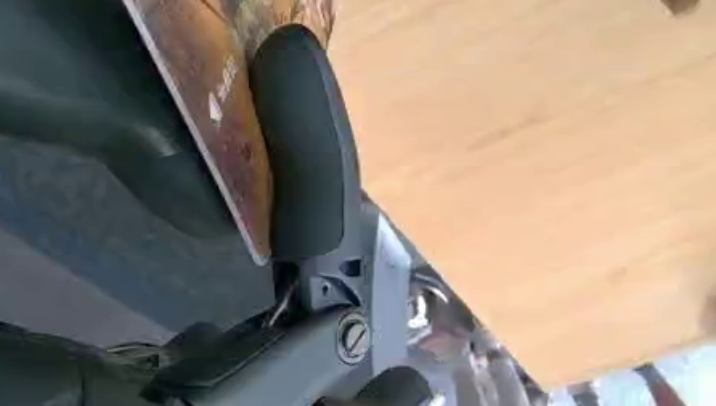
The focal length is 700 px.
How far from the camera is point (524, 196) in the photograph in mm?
378

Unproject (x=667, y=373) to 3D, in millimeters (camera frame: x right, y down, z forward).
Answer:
(1022, 568, 2389)

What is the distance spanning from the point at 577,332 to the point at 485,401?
152.3cm

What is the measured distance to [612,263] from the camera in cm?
44.1

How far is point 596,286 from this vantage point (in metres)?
0.459

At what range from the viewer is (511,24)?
0.291m

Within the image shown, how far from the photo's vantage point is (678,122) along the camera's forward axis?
13.69 inches

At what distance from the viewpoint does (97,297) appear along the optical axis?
1.771m

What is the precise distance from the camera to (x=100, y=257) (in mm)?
1636

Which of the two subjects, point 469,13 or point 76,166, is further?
point 76,166

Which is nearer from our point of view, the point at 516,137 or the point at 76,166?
the point at 516,137

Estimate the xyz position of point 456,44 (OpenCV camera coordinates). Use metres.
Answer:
(0.040, -0.066, 0.295)

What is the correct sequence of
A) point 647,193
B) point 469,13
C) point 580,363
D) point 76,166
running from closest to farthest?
point 469,13 → point 647,193 → point 580,363 → point 76,166

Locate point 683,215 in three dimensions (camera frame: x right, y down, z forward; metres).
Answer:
(0.183, 0.007, 0.409)

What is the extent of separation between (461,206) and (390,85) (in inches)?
3.82

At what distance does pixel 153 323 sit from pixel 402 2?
177.2 centimetres

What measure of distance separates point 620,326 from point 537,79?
262 mm

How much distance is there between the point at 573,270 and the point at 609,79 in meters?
0.158

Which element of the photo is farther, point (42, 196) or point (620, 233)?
point (42, 196)

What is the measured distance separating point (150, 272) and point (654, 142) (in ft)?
4.990

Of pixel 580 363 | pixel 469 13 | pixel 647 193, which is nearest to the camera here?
pixel 469 13

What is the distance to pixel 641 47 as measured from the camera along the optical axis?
12.13 inches

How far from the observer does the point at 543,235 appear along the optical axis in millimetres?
408
